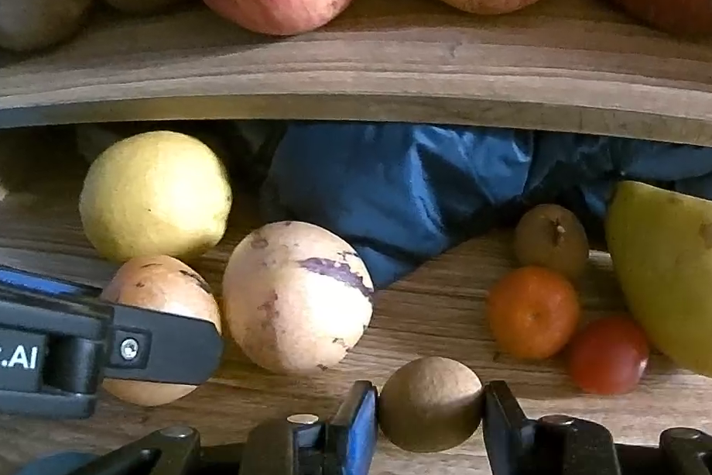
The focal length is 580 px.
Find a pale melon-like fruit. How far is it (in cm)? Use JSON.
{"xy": [295, 295], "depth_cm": 16.4}
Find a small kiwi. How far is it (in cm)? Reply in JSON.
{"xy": [551, 234], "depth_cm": 19.3}
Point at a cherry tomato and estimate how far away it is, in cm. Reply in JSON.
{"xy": [607, 356], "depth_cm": 17.2}
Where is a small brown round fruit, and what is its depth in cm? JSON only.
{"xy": [429, 404], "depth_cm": 13.4}
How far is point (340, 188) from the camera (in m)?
0.194
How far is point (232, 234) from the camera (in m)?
0.233
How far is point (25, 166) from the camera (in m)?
0.267
